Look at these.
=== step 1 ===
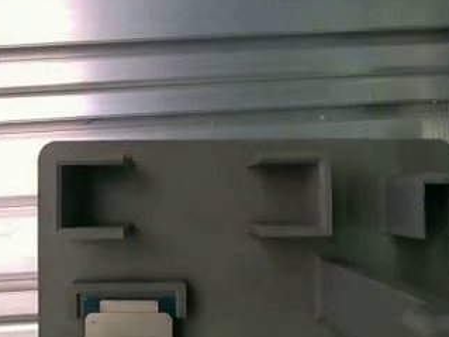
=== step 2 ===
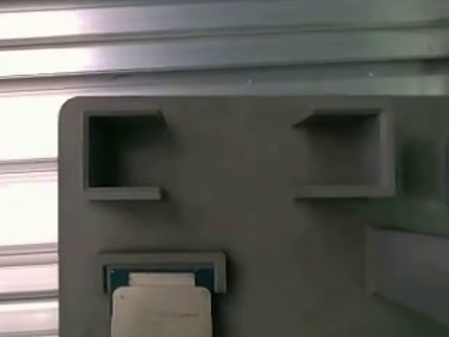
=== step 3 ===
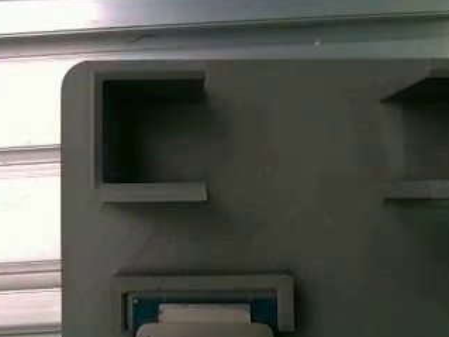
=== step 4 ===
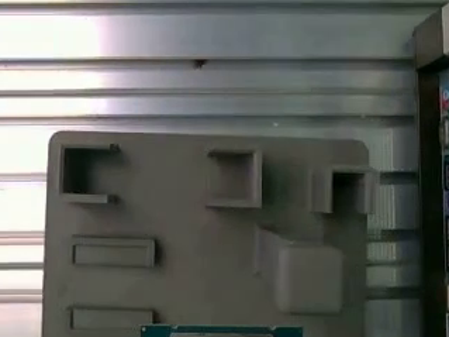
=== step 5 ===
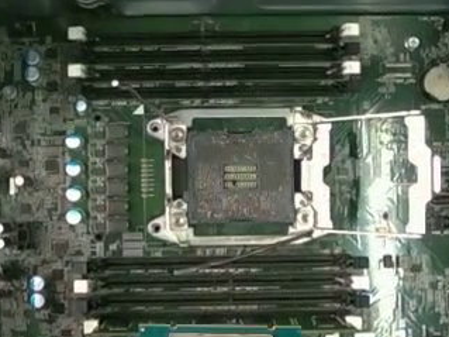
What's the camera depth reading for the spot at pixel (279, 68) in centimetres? 31.5 cm.
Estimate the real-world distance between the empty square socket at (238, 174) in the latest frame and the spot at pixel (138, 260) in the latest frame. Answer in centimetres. 7.3 cm.
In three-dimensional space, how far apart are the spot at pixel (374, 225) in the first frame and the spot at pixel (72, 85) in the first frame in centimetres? 17.5 cm.
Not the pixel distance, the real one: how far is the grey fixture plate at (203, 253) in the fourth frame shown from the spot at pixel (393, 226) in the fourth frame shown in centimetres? 13.3 cm.
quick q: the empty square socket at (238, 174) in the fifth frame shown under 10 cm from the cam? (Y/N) N.
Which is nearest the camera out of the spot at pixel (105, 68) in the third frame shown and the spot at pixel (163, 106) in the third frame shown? The spot at pixel (105, 68) in the third frame shown.
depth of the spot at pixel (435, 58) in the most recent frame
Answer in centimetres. 32.2 cm.
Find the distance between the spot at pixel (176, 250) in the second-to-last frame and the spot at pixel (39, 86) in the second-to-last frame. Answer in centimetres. 14.7 cm.
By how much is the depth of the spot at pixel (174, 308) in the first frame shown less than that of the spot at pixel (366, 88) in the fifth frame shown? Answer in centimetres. 4.8 cm.
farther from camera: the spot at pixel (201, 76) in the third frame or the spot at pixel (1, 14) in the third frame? The spot at pixel (1, 14) in the third frame.
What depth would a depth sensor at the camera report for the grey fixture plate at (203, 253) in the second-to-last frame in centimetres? 37.8 cm.
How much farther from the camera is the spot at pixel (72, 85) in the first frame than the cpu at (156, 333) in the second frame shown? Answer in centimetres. 5.4 cm.
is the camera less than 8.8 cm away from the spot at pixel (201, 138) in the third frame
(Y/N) N.
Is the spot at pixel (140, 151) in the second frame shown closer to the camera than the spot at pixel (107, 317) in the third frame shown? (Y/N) N.
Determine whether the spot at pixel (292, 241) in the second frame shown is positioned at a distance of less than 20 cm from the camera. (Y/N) N.
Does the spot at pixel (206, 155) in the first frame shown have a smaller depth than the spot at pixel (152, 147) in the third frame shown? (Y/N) N.
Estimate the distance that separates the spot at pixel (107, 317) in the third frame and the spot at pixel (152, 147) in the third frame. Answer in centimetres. 5.9 cm.
